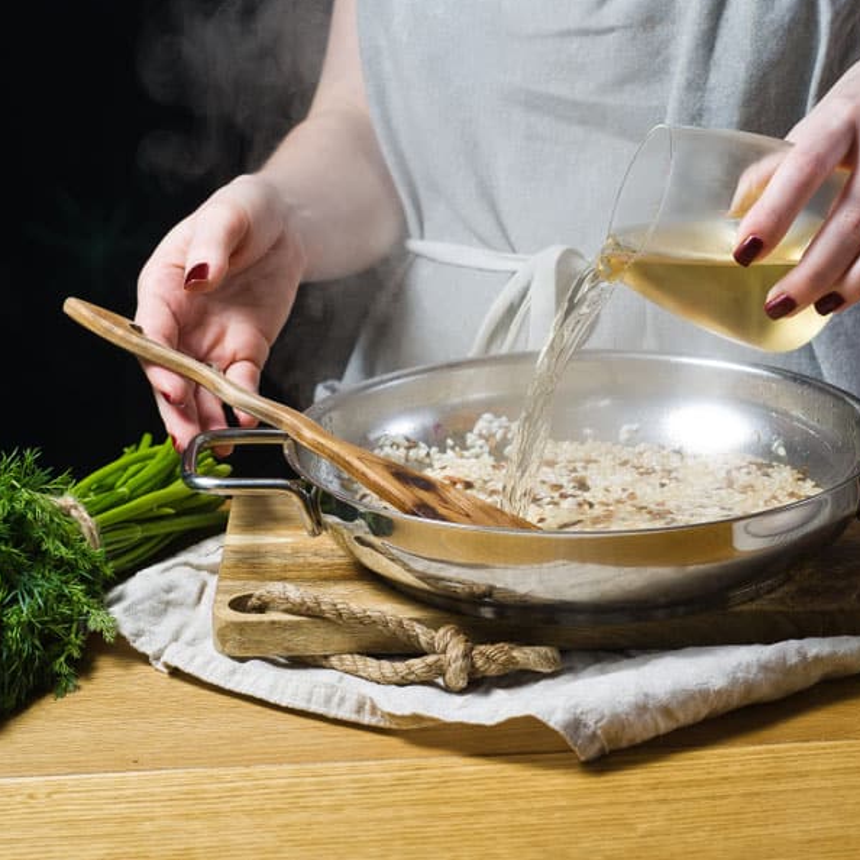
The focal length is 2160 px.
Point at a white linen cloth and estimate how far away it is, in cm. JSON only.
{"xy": [689, 673], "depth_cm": 99.0}
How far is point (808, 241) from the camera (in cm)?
103.5
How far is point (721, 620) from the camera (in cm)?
104.2
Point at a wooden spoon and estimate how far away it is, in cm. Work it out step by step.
Pixel: (303, 429)
Edge pixels: (64, 303), (533, 524)
Span in the image = √((533 − 64)² + (524 − 303)²) = 518 px
Actual span ≈ 25.6 cm
Distance = focal length × actual span ÷ span in the image = 2160 × 25.6 ÷ 518 = 106.7 cm
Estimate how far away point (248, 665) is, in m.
1.035
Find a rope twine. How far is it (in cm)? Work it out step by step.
Pixel: (416, 634)
Edge pixels: (245, 605), (558, 669)
Span in the image = √((558 − 245)² + (669 − 605)²) = 319 px
Actual span ≈ 15.0 cm
Distance = focal length × actual span ÷ span in the image = 2160 × 15.0 ÷ 319 = 101.6 cm
